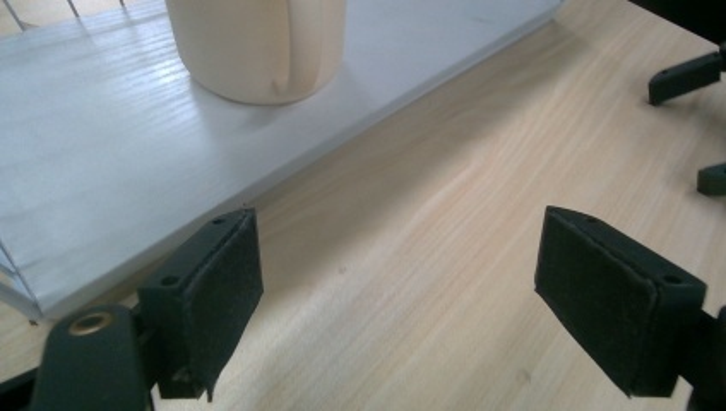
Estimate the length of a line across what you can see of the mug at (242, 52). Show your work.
Real size: about 8.1 cm
Endpoints: (178, 52), (341, 52)
Size in pixels = 341 - 178 = 163 px
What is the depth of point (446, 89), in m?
0.248
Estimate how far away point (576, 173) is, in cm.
22.1
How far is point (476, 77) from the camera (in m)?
0.261
